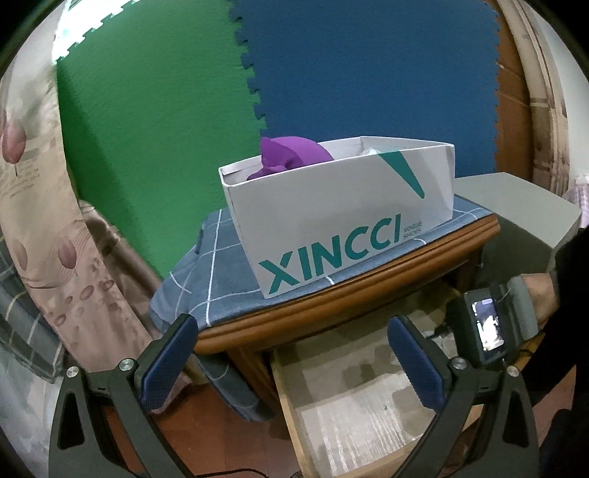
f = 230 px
> I need to know which is nearer the camera, pixel 278,77 or pixel 239,211. Use a full sentence.
Of the two, pixel 278,77 and pixel 239,211, the one nearest the camera is pixel 239,211.
> Distance of the white cardboard shoebox at pixel 342,221 from the lens? Use a full sentence.
The white cardboard shoebox at pixel 342,221 has a depth from the camera of 8.2 in.
> So how far away from us is pixel 323,398 in this picture? Tell me briefly.
The photo places pixel 323,398 at a depth of 12.2 in.
> Okay, pixel 180,104 versus pixel 278,207: which one's closer to the camera? Use a full sentence.
Checking pixel 180,104 against pixel 278,207, the one with less depth is pixel 278,207.
> Given pixel 459,254 and pixel 417,89, return the one closer to the camera. Tell me briefly.
Depth-wise, of pixel 459,254 and pixel 417,89, the nearer is pixel 459,254.
> Please estimate how far the white cardboard shoebox at pixel 342,221 lies from pixel 278,207. Use a full sentence.
The distance from the white cardboard shoebox at pixel 342,221 to pixel 278,207 is 2.5 in.
> what's the real distance pixel 323,398 to pixel 278,77
Use a full sentence.
The actual distance between pixel 323,398 and pixel 278,77 is close to 27.3 in.
